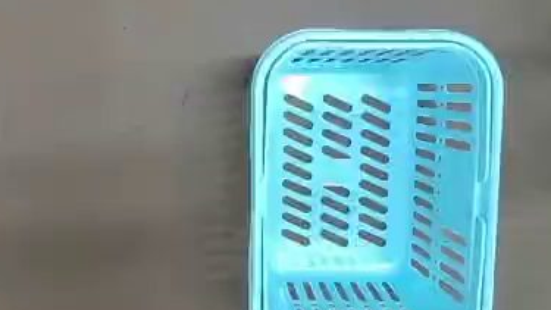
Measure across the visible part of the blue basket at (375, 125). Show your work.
Physical span: about 20.0 cm
Opposite edges: (252, 194), (497, 197)
Apparent span = sqrt((497 - 252)^2 + (197 - 194)^2) = 245 px
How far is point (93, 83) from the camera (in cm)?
61.2
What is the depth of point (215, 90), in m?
0.610
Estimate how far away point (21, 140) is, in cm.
61.9
